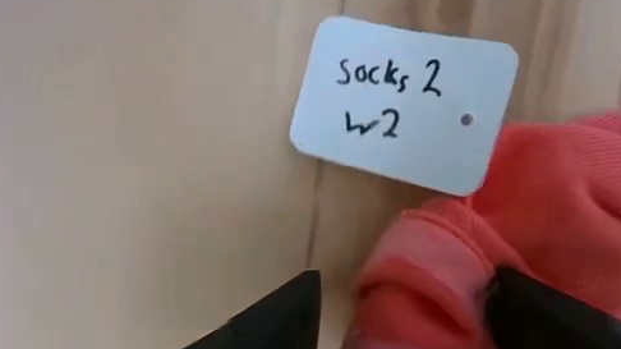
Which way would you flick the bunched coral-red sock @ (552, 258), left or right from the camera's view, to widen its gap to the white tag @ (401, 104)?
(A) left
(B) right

B

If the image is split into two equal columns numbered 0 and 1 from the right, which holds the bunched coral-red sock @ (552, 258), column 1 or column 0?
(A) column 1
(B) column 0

B

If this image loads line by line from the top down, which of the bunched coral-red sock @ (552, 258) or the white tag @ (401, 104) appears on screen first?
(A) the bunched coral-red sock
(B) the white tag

B

